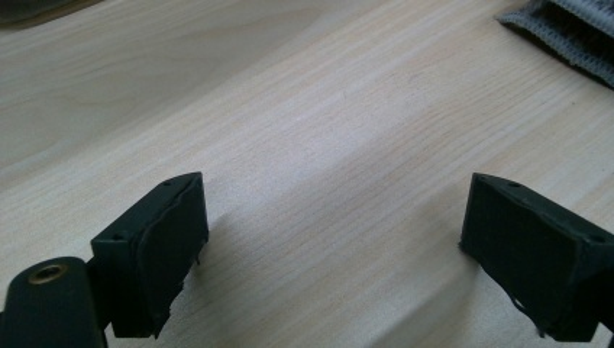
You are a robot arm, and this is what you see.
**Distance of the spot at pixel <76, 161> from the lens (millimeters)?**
roughly 115mm

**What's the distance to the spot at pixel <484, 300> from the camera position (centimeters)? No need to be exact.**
roughly 9cm

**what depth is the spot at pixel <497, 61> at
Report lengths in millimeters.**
roughly 136mm

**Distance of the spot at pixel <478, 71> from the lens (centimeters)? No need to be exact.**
roughly 13cm

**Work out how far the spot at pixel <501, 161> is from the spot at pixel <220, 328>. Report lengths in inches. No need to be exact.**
roughly 4in

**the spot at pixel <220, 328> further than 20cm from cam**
no

